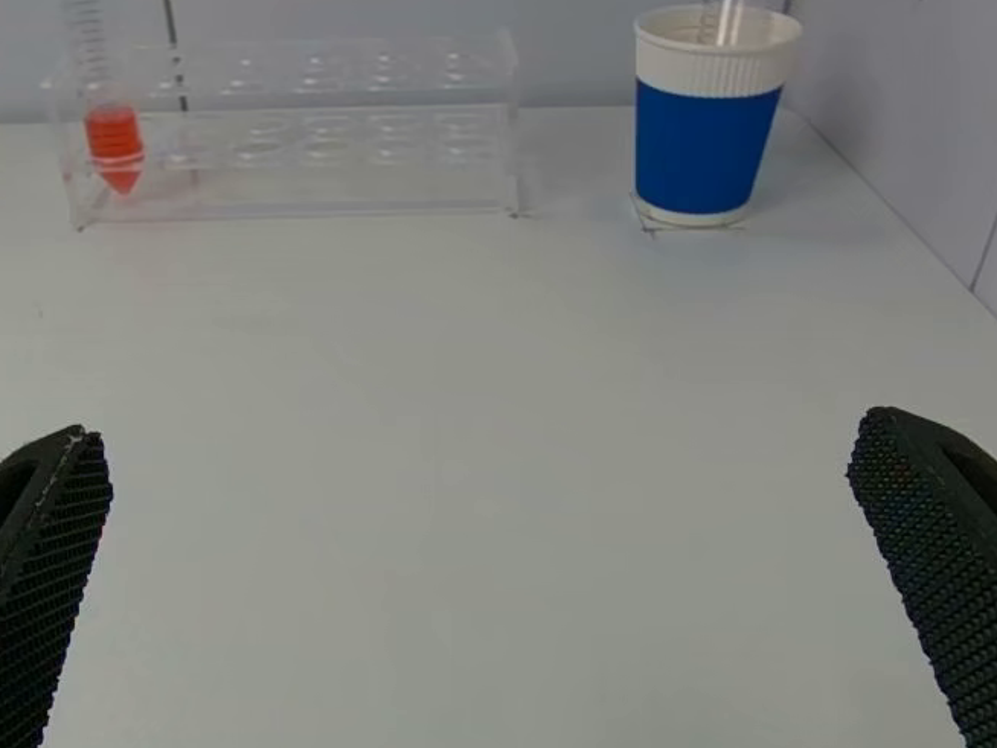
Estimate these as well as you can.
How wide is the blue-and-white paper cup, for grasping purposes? About 6.3 centimetres.
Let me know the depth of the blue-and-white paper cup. About 45.2 centimetres.
